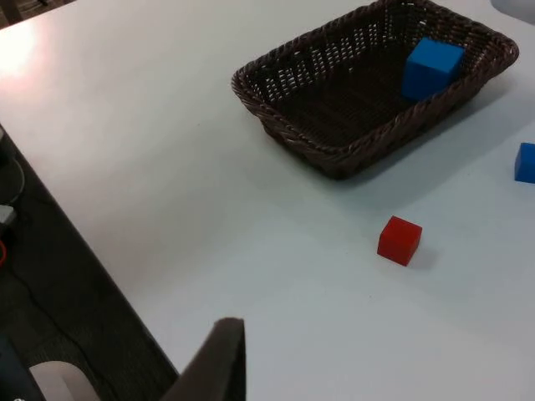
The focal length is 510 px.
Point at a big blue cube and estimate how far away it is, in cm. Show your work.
Pixel: (432, 68)
Opposite edges: (405, 63), (451, 78)
Span in pixels = √((451 − 405)² + (78 − 63)²) = 48 px
Real span ≈ 5.4 cm
Distance = focal length × real span ÷ span in pixels = 510 × 5.4 ÷ 48 = 57.4 cm
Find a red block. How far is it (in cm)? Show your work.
Pixel: (399, 241)
Opposite edges: (390, 260), (407, 221)
Span in pixels = √((407 − 390)² + (260 − 221)²) = 43 px
Real span ≈ 4.0 cm
Distance = focal length × real span ÷ span in pixels = 510 × 4.0 ÷ 43 = 47.4 cm
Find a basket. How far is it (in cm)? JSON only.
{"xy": [326, 154], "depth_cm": 48.2}
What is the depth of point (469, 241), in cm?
47.9
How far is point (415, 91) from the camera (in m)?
0.598
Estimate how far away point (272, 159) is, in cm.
57.4
